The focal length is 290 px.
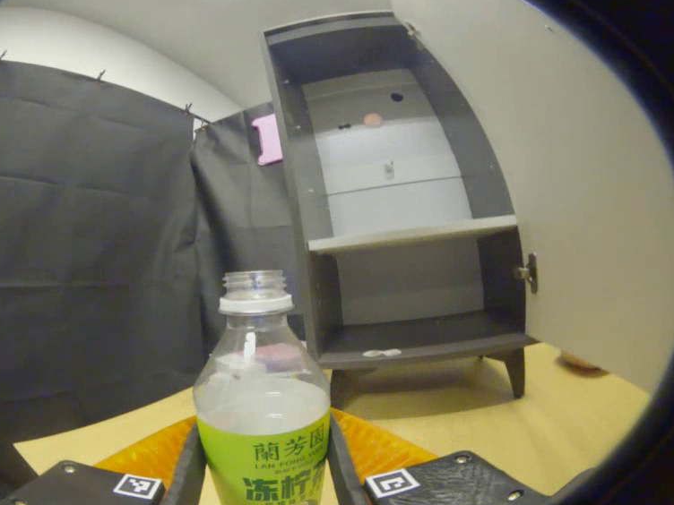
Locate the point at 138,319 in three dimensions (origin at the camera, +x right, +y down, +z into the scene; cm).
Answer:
(-68.7, 27.2, 80.9)

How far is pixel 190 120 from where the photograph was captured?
4.272 ft

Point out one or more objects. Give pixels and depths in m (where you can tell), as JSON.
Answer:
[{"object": "cabinet door", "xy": [572, 198]}, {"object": "bottle", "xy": [263, 427], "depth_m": 0.088}, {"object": "wooden table", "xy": [545, 427]}]

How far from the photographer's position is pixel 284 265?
106.2cm

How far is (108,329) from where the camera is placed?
27.47 inches

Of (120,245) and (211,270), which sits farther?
(211,270)

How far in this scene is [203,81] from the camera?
1965 mm

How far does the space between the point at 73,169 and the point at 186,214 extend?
55.7cm

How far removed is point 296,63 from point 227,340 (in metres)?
0.864

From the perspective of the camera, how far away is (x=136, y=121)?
94.7 centimetres

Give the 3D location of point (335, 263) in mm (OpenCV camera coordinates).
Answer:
(-3, 31, 706)

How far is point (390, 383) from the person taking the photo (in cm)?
60.4

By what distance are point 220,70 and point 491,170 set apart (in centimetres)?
252.4

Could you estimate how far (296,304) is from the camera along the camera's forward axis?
3.318 feet

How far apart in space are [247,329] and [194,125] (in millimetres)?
1698

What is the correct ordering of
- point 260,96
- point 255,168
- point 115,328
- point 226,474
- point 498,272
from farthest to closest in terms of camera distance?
point 260,96 > point 255,168 > point 115,328 > point 498,272 > point 226,474

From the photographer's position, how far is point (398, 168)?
74.5 cm

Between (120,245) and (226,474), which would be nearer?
(226,474)
